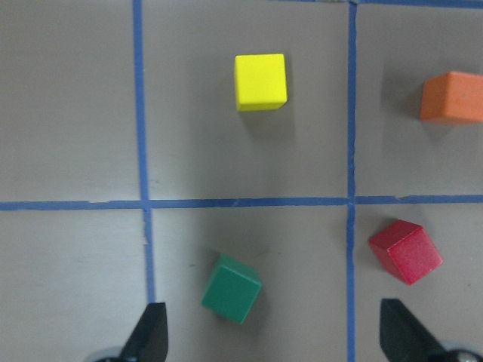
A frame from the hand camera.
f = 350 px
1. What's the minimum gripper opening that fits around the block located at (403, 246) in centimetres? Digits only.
6.0
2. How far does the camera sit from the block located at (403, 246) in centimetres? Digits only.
37.8
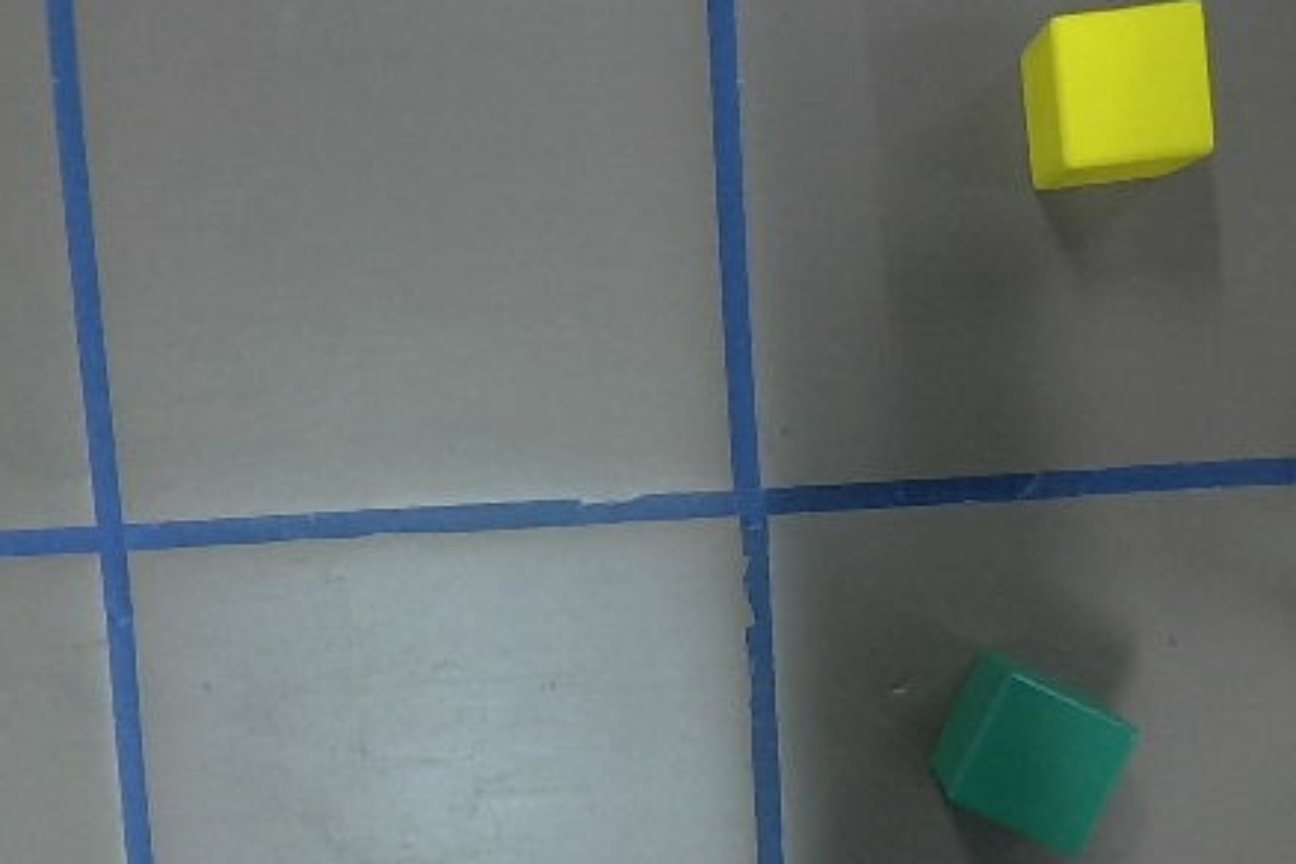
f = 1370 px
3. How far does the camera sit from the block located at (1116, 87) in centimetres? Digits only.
44.3
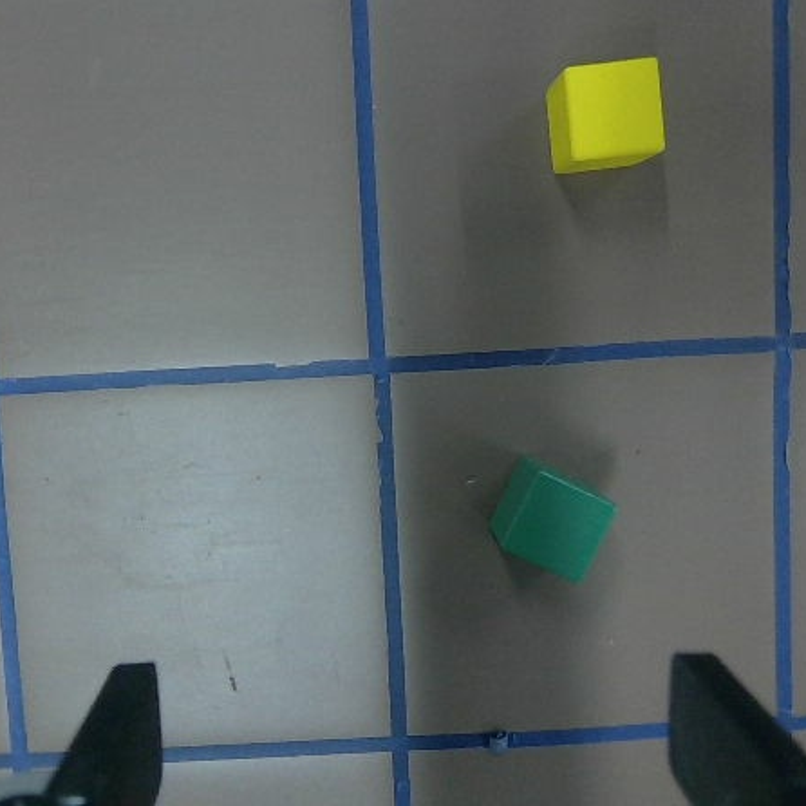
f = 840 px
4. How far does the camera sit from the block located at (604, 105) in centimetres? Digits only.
44.0
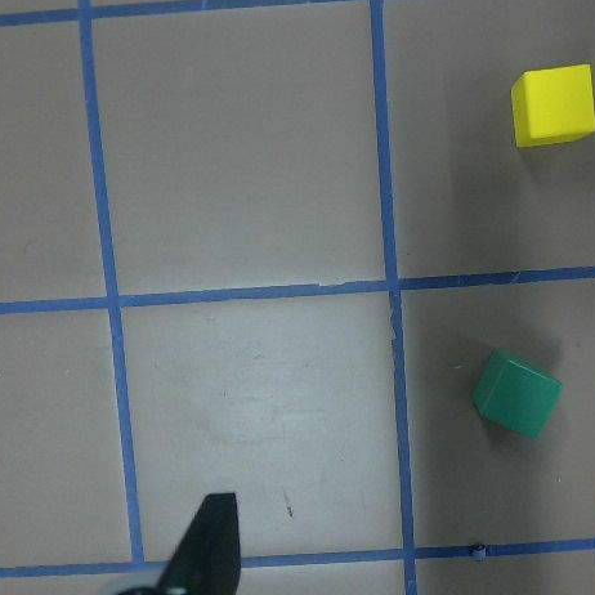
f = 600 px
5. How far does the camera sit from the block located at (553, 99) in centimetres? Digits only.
44.0
